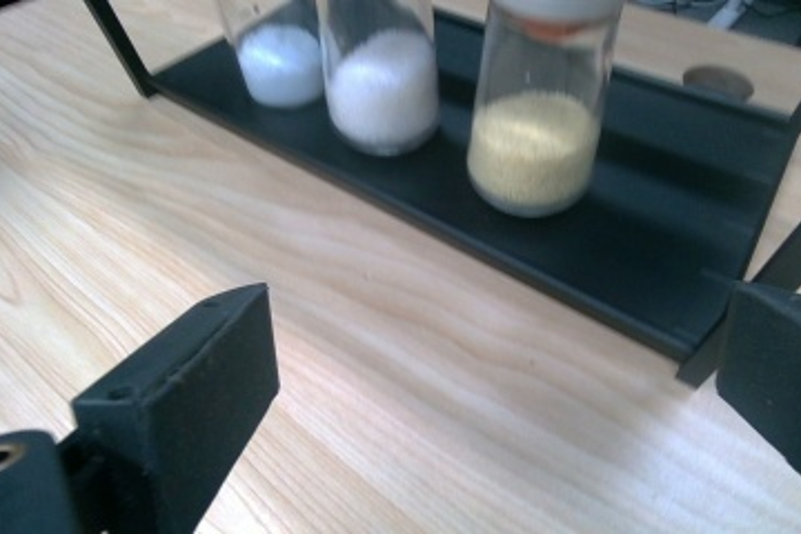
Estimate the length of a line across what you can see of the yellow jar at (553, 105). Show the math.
Real size ≈ 5.7 cm
Edges: (477, 95), (603, 113)
Apparent size = sqrt((603 - 477)^2 + (113 - 95)^2) = 127 px
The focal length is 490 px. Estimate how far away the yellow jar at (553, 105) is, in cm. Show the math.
Distance = focal length * real size / apparent size = 490 * 5.7 / 127 = 22.0 cm
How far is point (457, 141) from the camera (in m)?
0.295
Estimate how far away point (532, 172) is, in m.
0.224
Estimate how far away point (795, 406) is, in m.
0.074
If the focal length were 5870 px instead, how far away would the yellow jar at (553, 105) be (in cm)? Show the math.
Distance = focal length * real size / apparent size = 5870 * 5.7 / 127 = 263.5 cm
